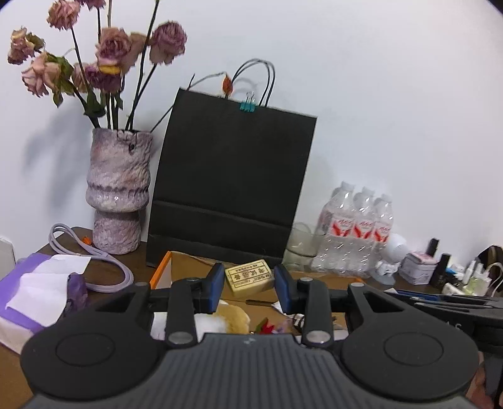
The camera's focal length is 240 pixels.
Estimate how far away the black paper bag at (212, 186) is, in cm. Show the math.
True size: about 24.8 cm
Endpoints: (156, 175), (296, 204)
Size in pixels = sqrt((296 - 156)^2 + (204 - 175)^2) = 143 px
Distance = focal length * true size / size in pixels = 240 * 24.8 / 143 = 41.6 cm
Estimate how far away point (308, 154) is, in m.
0.384
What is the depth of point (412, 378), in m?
0.035
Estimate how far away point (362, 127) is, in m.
0.499
